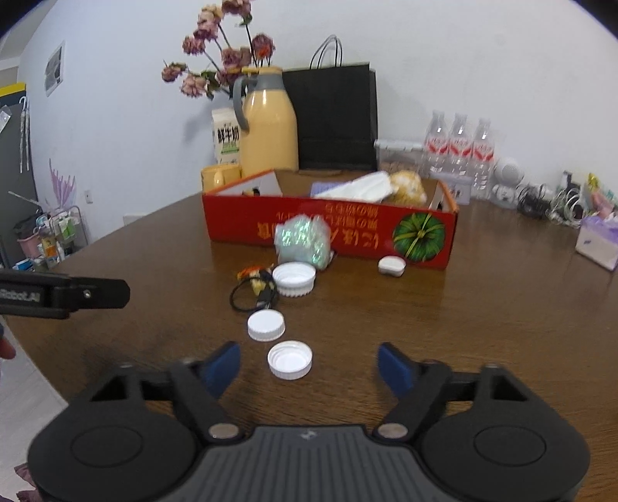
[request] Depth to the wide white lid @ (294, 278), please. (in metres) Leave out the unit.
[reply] 0.268
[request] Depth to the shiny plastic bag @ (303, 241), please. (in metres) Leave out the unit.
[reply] 0.287
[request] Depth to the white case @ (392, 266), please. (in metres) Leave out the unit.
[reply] 0.294
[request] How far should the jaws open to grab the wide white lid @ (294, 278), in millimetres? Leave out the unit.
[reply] 39
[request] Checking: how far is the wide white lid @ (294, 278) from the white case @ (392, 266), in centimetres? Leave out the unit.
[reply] 10.5
